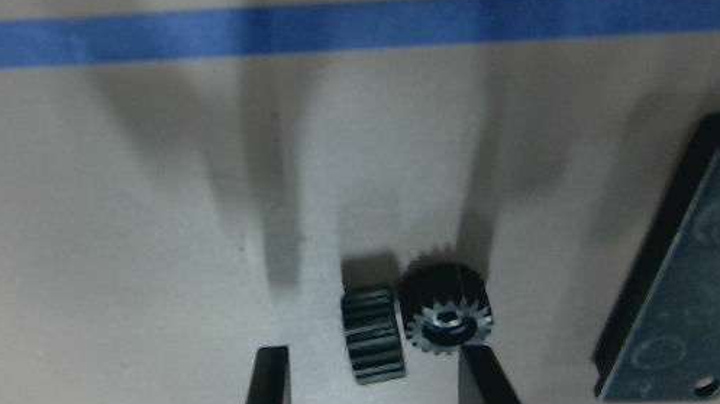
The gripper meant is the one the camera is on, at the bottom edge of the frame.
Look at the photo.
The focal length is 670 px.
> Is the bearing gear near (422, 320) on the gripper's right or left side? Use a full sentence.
To bring the tool in line with the bearing gear near (422, 320), nudge it right.
